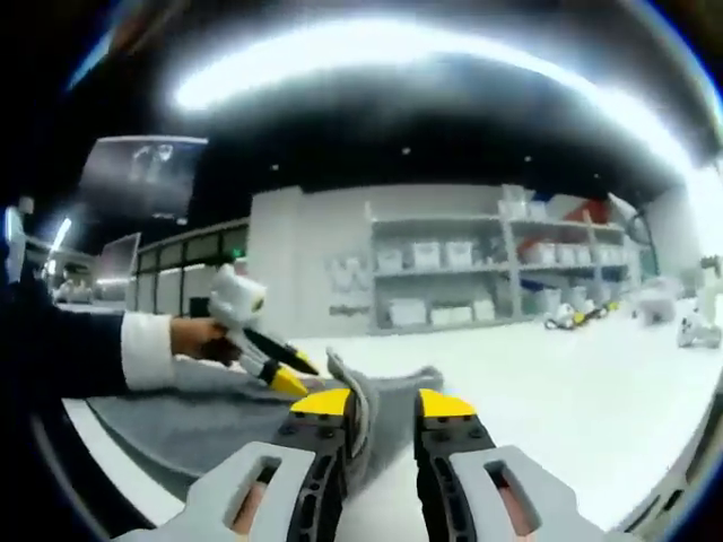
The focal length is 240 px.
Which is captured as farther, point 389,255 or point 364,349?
point 389,255

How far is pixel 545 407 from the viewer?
18.7 cm

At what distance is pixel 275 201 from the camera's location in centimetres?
292.3

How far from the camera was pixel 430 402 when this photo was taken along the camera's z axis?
0.300 feet

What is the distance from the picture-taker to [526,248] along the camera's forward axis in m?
2.538

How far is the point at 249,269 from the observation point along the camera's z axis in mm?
2778

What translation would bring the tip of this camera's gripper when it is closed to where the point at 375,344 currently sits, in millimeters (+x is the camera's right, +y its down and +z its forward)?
(-15, 186, 757)

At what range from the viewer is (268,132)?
2.087 m

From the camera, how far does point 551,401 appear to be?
0.636 feet

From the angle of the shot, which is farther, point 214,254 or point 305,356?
point 214,254

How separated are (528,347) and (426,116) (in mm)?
2458

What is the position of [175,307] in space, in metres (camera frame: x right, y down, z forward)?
(-3.710, 0.489, 3.246)

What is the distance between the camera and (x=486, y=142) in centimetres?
236.7

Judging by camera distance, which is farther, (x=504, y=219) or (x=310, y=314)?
(x=310, y=314)

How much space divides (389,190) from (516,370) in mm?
3106

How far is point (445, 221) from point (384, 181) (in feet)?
4.069

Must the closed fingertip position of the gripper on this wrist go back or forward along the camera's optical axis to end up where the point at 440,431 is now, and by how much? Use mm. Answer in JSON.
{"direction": "back", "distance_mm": 57}

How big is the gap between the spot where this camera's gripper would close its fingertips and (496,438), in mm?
128

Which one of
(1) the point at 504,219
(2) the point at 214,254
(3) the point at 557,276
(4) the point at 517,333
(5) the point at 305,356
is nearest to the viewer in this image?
(5) the point at 305,356

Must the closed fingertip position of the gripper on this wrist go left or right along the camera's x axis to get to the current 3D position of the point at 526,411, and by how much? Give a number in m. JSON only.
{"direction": "right", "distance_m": 0.149}

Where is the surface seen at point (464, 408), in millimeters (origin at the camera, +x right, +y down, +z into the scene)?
(36, 52, 84)

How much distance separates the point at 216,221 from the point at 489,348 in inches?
180.17

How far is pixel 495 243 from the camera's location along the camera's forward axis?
9.425 feet

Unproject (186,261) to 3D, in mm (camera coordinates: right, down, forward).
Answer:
(-3522, -368, 3411)

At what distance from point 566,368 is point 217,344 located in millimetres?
540

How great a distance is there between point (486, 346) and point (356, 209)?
275.0 centimetres

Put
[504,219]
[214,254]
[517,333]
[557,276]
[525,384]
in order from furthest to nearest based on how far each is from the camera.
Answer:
1. [214,254]
2. [557,276]
3. [504,219]
4. [517,333]
5. [525,384]
